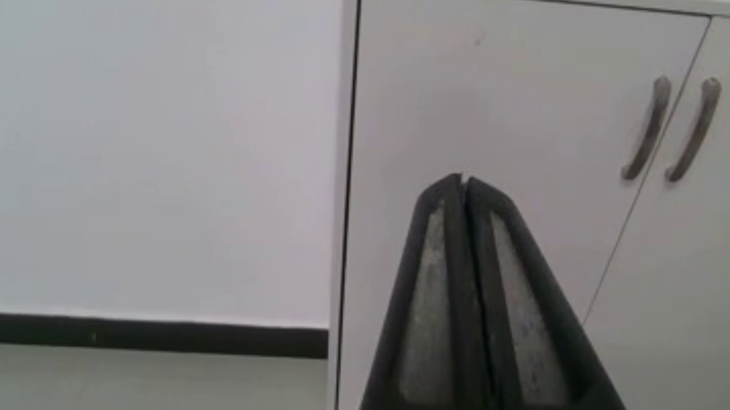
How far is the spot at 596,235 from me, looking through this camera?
23.0 inches from the camera.
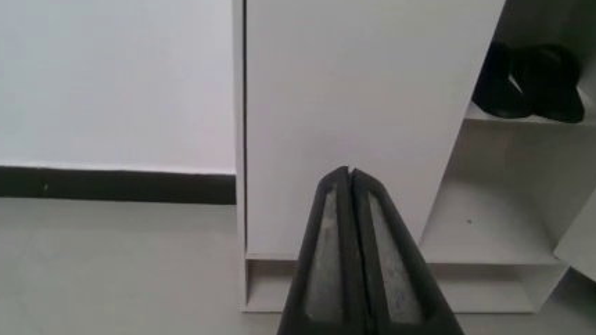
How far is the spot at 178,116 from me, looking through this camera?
32.0 inches from the camera.
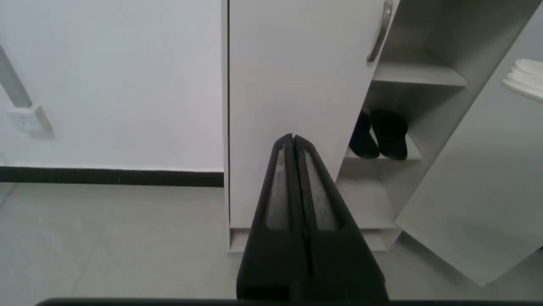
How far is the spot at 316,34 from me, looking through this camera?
16.3 inches from the camera.
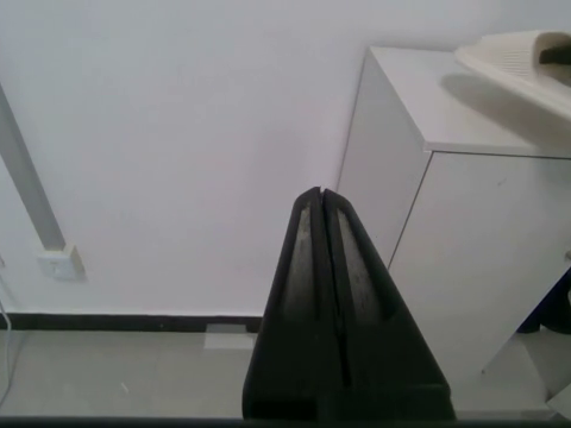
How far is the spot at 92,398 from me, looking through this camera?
35.5 inches from the camera.
